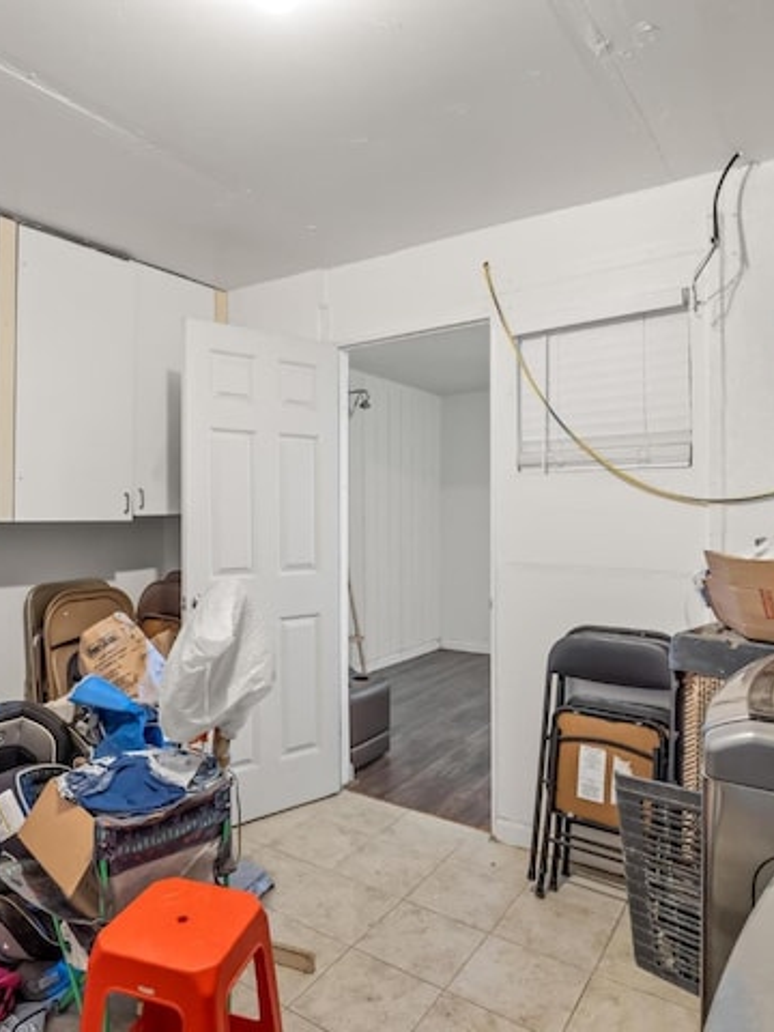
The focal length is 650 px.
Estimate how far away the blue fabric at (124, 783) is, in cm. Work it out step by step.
Edges: (62, 781), (185, 793)
Actual span ≈ 29.1 cm
Span in the image = √((185 − 62)² + (793 − 781)²) = 124 px
Distance from the camera = focal length × actual span / span in the image = 650 × 29.1 / 124 = 152.5 cm
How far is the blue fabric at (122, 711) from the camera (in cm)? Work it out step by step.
Edges: (75, 685), (162, 745)
Actual span ≈ 32.4 cm
Span in the image = √((162 − 75)² + (745 − 685)²) = 106 px
Distance from the camera = focal length × actual span / span in the image = 650 × 32.4 / 106 = 198.7 cm
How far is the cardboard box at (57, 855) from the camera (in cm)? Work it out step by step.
Edges: (21, 826), (94, 909)
Actual span ≈ 24.9 cm
Span in the image = √((94 − 21)² + (909 − 826)²) = 111 px
Distance from the camera = focal length × actual span / span in the image = 650 × 24.9 / 111 = 145.8 cm
